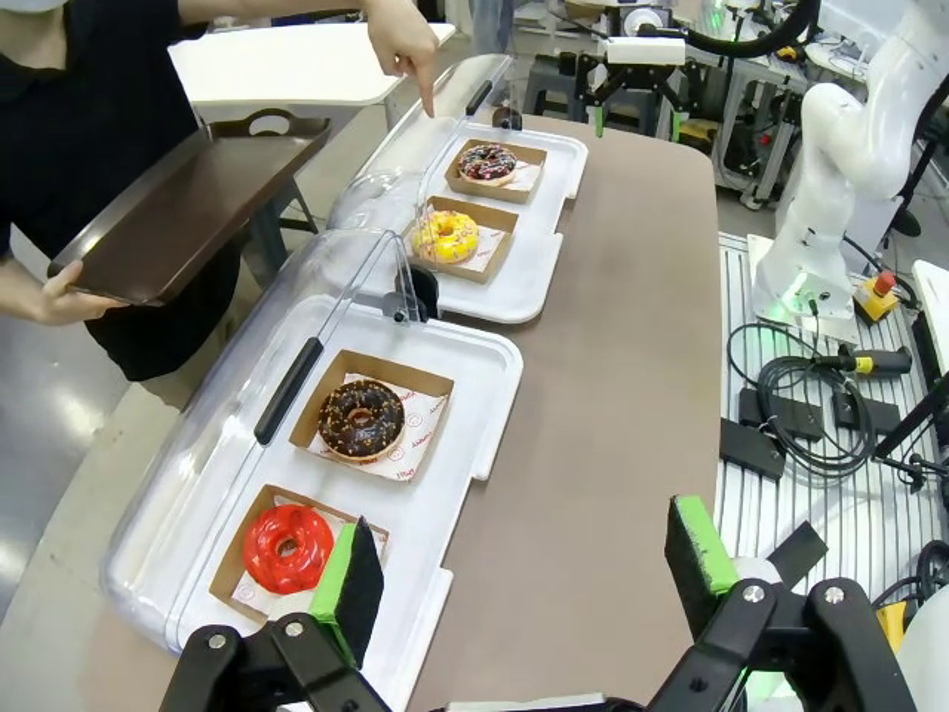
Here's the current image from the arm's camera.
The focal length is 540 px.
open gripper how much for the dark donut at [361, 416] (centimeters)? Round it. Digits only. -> 9
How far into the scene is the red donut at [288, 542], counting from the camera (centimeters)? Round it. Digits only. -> 48
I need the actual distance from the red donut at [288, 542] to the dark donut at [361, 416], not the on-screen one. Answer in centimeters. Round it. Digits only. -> 15
